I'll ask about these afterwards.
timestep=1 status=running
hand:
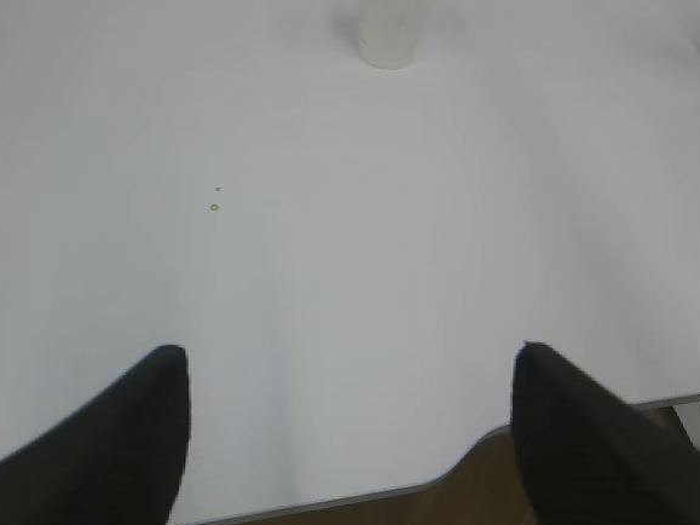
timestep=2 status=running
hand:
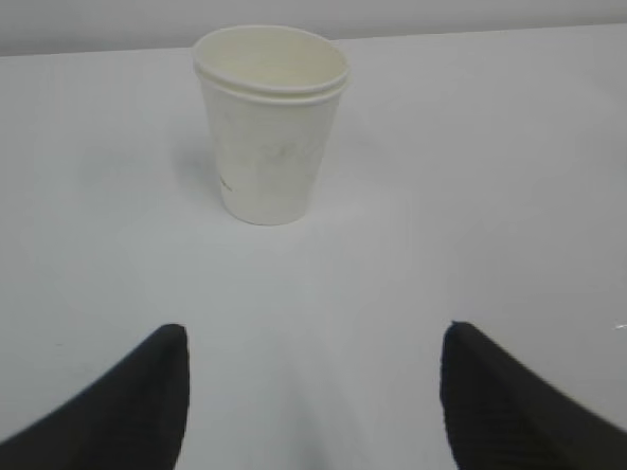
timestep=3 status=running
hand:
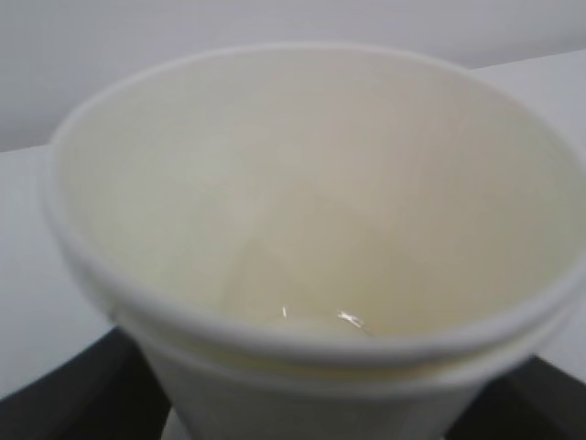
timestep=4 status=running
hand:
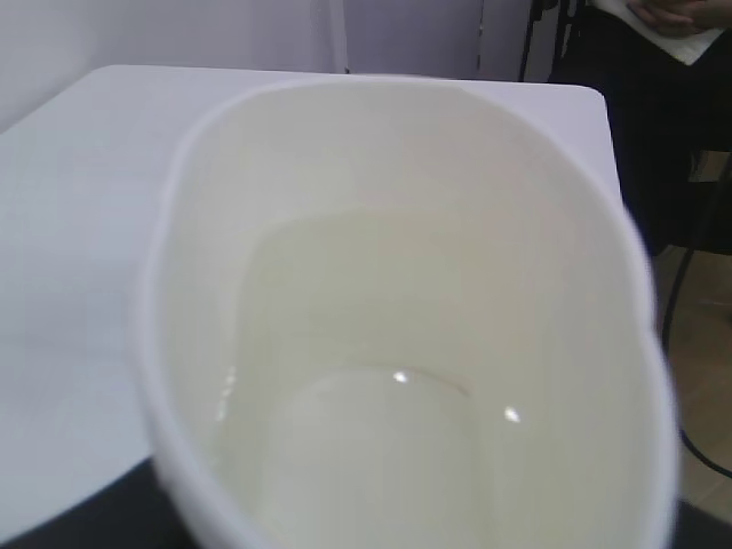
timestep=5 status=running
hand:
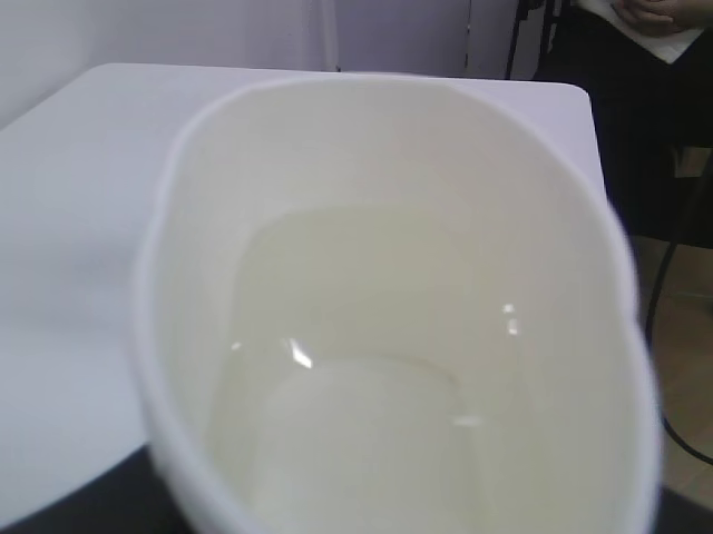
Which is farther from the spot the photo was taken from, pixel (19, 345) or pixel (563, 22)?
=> Pixel (563, 22)
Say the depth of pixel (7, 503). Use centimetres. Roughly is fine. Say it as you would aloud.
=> Twenty-seven centimetres
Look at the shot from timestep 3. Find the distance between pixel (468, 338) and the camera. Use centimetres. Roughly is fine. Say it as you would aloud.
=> Nine centimetres
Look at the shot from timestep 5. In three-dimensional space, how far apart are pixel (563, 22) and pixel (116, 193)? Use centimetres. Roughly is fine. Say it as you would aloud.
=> One hundred fifteen centimetres
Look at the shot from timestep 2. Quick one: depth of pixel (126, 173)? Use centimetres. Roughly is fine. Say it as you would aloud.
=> Thirty-one centimetres
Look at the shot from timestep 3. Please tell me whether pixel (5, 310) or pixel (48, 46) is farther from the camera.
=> Pixel (48, 46)
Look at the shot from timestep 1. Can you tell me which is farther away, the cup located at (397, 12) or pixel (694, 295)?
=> The cup located at (397, 12)
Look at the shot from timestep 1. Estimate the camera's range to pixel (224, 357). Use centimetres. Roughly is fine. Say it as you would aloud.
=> Thirty-seven centimetres
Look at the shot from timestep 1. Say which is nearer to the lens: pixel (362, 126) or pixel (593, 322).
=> Pixel (593, 322)
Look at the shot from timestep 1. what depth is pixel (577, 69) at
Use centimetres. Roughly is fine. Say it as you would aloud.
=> Fifty-six centimetres
